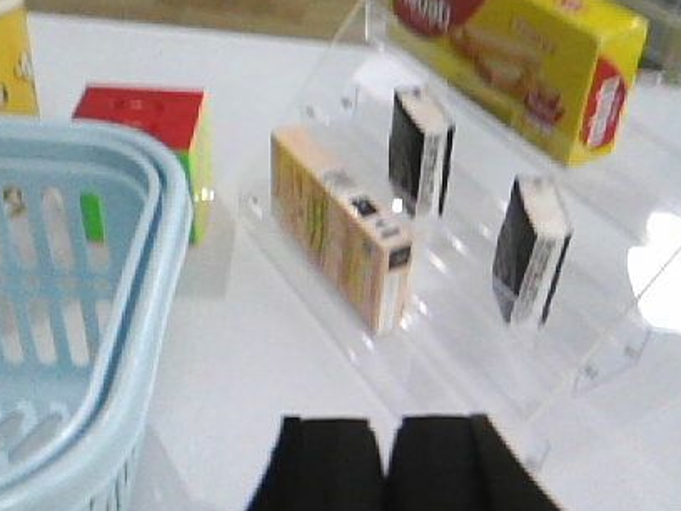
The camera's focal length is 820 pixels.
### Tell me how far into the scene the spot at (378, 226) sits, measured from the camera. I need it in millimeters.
524 mm

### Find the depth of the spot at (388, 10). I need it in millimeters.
579 mm

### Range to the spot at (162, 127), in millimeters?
594 mm

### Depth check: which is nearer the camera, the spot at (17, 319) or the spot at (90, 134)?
The spot at (90, 134)

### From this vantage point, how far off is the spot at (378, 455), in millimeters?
104 mm

